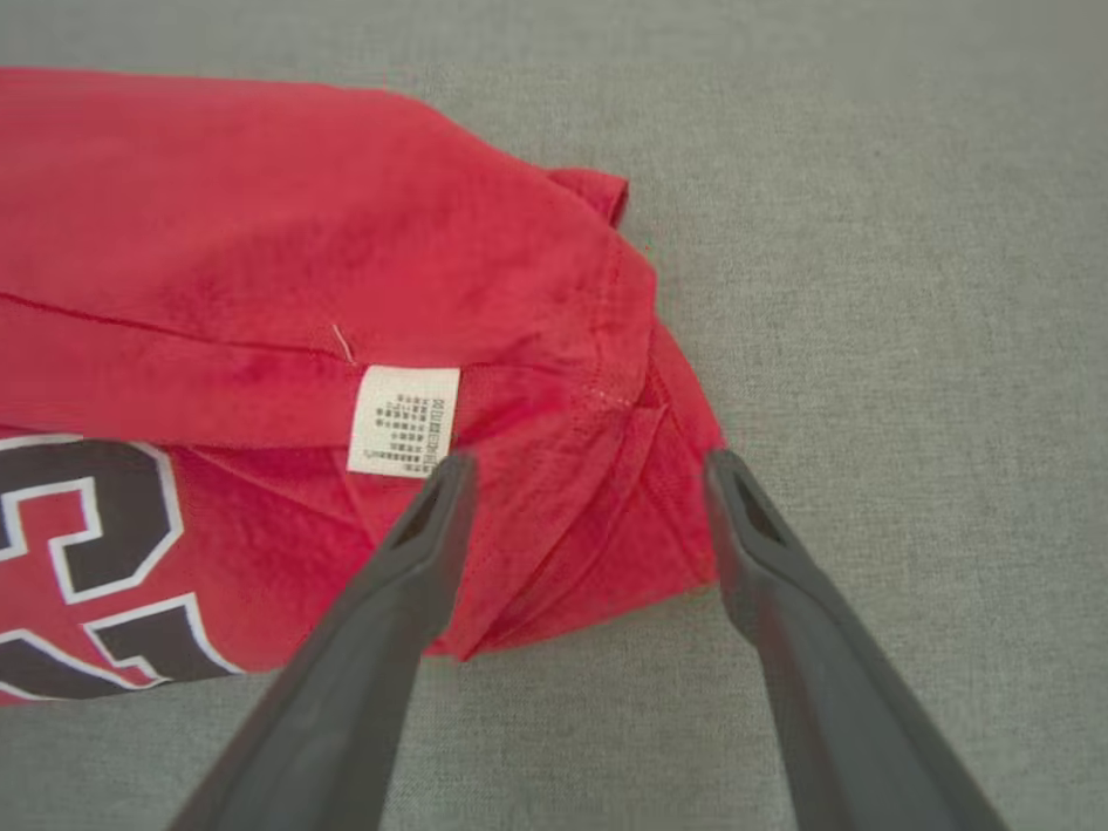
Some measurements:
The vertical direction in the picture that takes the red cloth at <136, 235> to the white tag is down.
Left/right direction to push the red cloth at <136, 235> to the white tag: right.
